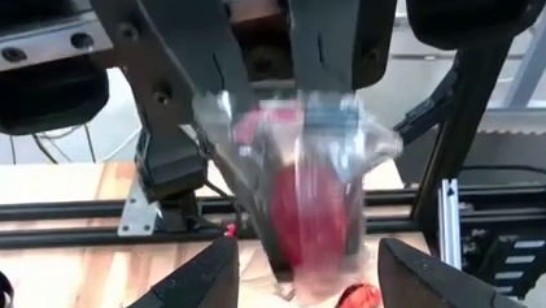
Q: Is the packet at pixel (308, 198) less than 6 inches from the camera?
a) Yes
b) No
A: a)
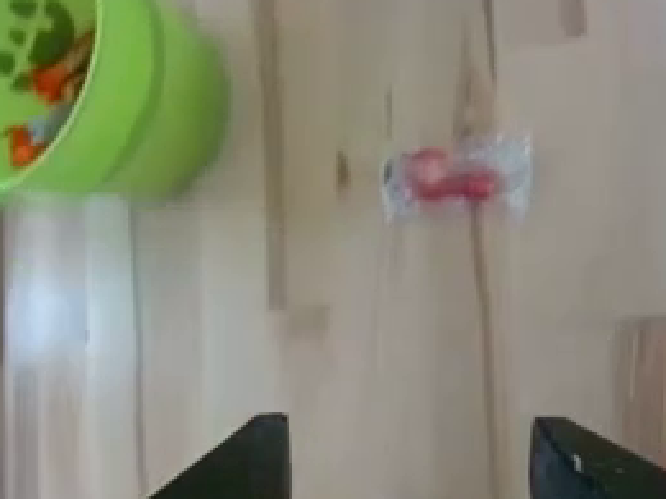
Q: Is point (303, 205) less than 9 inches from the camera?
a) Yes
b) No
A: b)
